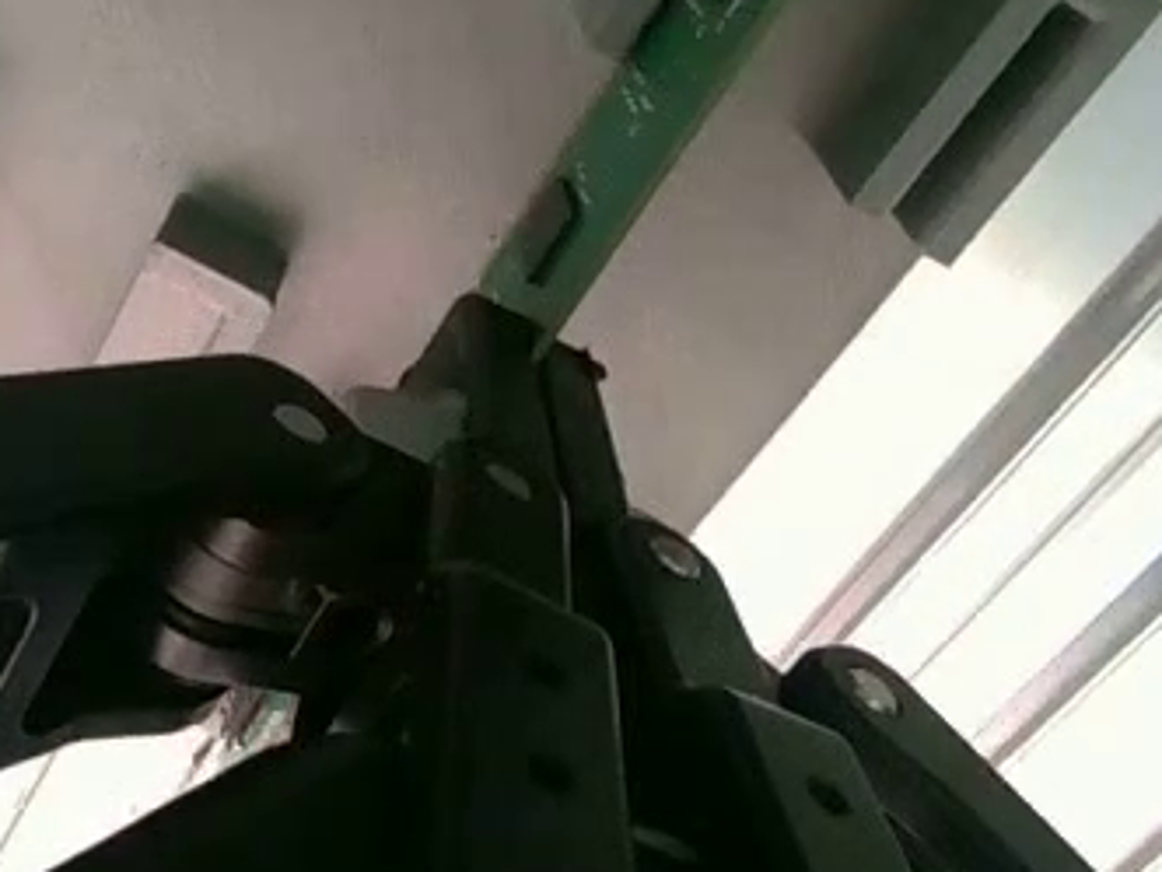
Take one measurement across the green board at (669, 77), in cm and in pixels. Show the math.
True span ~ 1.1 cm
Edges: (630, 51), (712, 105)
Span in the image = sqrt((712 - 630)**2 + (105 - 51)**2) = 98 px
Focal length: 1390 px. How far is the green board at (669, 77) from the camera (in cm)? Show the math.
Depth = focal length * true span / span in the image = 1390 * 1.1 / 98 = 15.6 cm
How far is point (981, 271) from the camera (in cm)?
19.3
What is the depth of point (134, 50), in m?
0.17
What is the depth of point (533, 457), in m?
0.13
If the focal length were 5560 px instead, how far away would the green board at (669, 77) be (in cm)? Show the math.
Depth = focal length * true span / span in the image = 5560 * 1.1 / 98 = 62.4 cm
